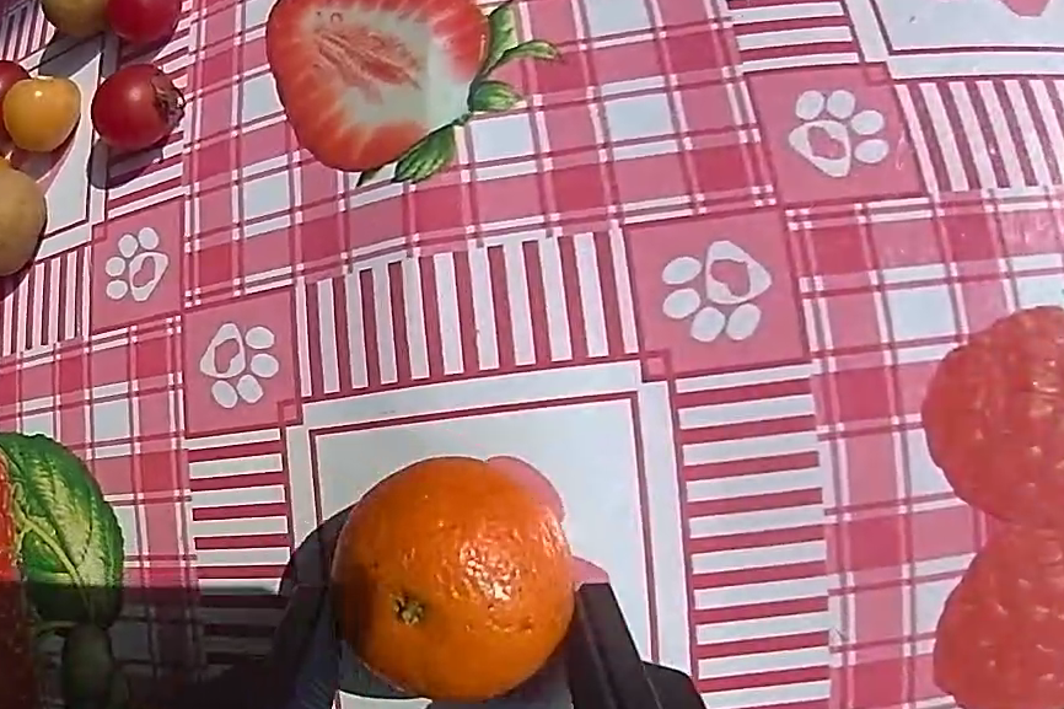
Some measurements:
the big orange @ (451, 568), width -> about 36 mm
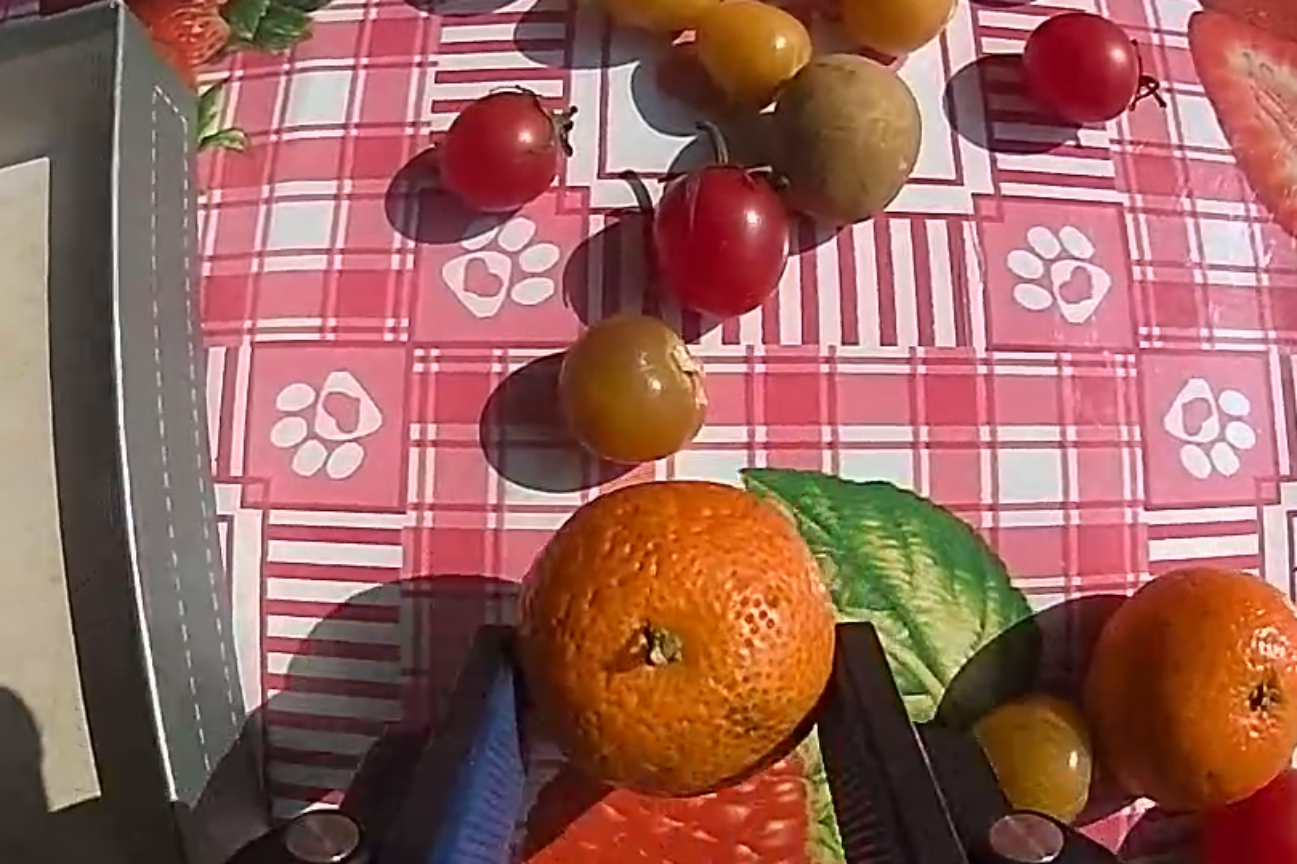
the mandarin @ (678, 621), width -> about 36 mm
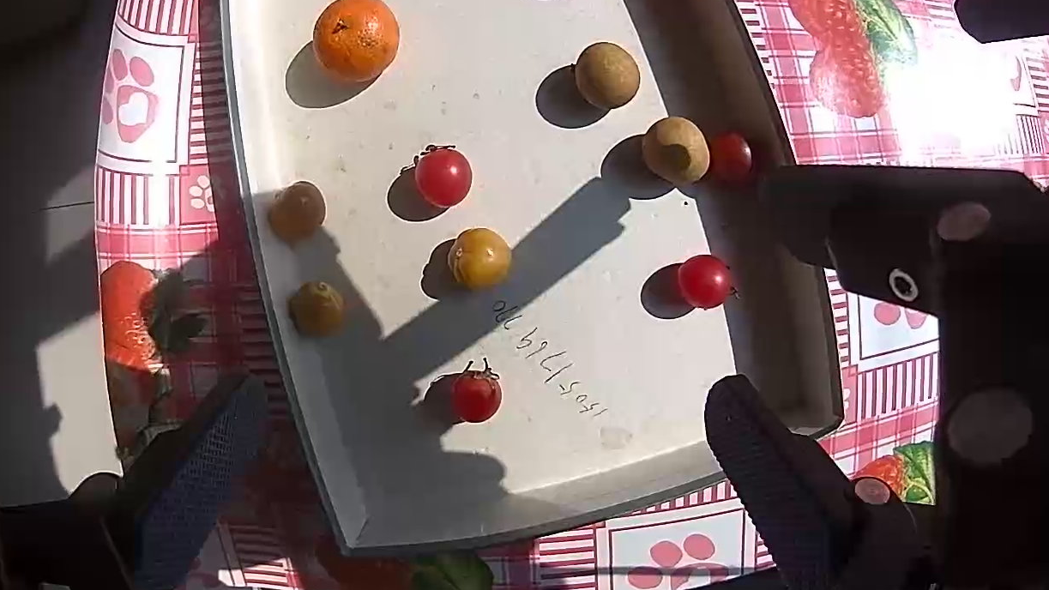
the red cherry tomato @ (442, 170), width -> about 22 mm
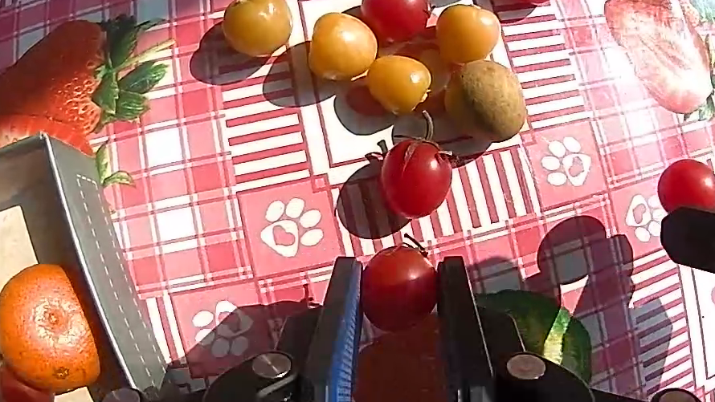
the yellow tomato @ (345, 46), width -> about 21 mm
